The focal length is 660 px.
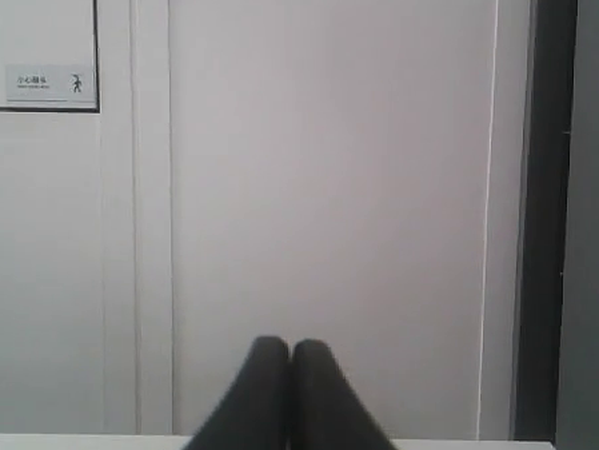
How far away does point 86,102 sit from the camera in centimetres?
114.8

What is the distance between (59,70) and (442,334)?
2.692 feet

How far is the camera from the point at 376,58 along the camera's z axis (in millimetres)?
1118

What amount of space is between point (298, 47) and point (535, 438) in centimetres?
78.0

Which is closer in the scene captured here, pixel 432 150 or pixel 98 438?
pixel 98 438

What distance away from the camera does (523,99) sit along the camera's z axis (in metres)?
1.120

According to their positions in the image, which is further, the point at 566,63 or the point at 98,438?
the point at 566,63

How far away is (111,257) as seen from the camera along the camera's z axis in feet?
3.915

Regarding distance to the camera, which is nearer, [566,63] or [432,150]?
[566,63]

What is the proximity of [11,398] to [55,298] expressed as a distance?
216 mm

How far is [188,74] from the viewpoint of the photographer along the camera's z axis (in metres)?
1.132

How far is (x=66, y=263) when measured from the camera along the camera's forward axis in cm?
119.8

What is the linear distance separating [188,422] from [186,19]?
737 millimetres

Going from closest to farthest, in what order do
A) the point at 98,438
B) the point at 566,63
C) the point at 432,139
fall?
the point at 98,438 < the point at 566,63 < the point at 432,139

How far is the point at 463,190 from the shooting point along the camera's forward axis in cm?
114.7

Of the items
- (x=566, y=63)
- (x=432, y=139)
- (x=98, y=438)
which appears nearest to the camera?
(x=98, y=438)

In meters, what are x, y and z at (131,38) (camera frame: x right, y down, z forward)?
(-0.289, -0.322, 1.127)

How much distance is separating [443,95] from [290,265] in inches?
15.67

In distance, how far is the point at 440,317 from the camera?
1185 millimetres

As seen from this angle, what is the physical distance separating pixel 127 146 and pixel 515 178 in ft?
2.225

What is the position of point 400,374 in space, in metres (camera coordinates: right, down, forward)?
(0.184, 0.271, 1.206)

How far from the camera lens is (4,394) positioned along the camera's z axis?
1.246 metres

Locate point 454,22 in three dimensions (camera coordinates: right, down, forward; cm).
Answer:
(25.9, -34.0, 110.6)
